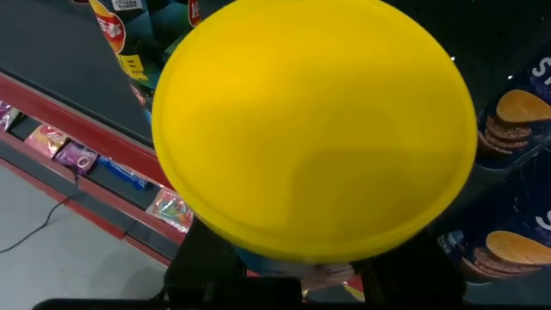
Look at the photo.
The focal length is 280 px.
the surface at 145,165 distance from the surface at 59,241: 43.4 in
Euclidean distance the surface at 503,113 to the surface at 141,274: 45.6 in
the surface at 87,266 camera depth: 41.3 in
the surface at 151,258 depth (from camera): 41.7 in
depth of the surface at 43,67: 15.2 in
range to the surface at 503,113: 10.9 in
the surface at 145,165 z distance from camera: 12.5 in
